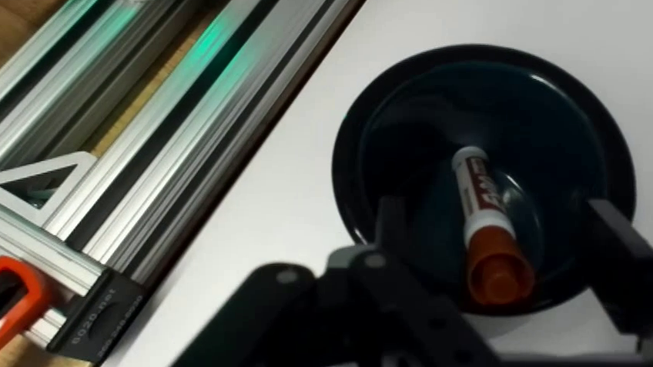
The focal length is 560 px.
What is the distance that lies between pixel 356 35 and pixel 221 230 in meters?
0.135

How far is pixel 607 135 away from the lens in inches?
7.42

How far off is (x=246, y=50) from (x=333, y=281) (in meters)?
0.186

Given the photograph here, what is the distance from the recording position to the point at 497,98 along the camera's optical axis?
220 mm

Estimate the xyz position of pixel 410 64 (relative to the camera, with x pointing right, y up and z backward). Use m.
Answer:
(0.031, 0.045, -0.209)

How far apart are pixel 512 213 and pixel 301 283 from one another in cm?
16.8

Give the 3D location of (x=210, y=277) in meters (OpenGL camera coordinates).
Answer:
(-0.055, -0.045, -0.280)

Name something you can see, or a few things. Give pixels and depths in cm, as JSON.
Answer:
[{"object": "orange-handled clamp", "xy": [19, 303], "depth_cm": 23.6}, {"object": "mug", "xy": [539, 111], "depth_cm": 21.2}, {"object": "marker", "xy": [483, 196], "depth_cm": 19.9}]

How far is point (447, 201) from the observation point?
268mm

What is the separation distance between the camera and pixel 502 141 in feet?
0.808

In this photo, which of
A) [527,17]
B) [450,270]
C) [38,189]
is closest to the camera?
[450,270]

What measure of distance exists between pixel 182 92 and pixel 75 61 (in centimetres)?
5.8

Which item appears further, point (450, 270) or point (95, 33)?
point (95, 33)

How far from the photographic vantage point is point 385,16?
33.1 centimetres

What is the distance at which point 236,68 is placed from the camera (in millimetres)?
281

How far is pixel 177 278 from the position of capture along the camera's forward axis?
11.13 inches

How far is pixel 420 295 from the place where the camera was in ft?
0.342

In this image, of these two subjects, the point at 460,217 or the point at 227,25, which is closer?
the point at 460,217
